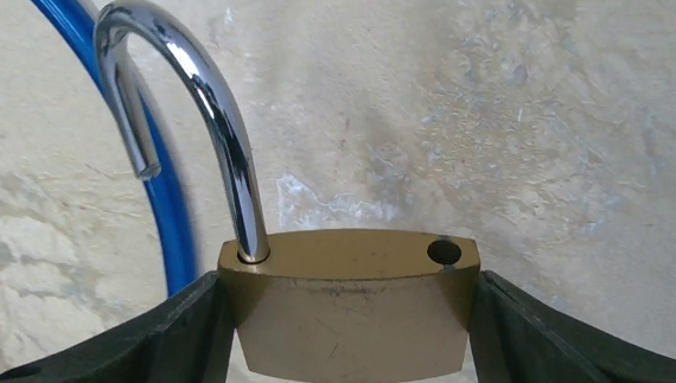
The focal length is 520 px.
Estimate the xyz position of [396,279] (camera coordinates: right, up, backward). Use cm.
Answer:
(1.5, -2.2, -12.9)

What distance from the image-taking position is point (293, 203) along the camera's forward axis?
0.213 meters

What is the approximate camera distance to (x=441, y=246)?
5.41 inches

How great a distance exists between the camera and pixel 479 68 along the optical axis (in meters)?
0.175

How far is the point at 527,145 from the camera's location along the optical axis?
18.2 cm

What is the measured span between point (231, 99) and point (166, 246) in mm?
125

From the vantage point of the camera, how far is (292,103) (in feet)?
0.645

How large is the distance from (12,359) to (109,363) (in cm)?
26.4

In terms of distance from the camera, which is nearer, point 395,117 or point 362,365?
point 362,365

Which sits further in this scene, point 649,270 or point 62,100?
point 62,100

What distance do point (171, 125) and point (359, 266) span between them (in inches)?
4.63

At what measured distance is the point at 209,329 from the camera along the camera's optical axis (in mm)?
133

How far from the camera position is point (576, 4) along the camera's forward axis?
16.0cm

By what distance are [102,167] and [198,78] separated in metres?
0.136

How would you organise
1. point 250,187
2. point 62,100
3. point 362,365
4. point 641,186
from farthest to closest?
point 62,100, point 641,186, point 362,365, point 250,187

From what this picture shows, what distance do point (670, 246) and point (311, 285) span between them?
14.0 cm

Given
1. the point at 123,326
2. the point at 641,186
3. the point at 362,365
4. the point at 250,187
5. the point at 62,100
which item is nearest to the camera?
the point at 123,326

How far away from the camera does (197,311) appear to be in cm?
12.3

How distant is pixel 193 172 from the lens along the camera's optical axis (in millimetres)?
219

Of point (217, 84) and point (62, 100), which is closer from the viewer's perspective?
point (217, 84)

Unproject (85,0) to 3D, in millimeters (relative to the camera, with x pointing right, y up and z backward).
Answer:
(-98, 74, -200)

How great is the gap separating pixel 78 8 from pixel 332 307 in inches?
6.06

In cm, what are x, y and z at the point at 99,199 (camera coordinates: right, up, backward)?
(-10.7, -0.4, -23.6)
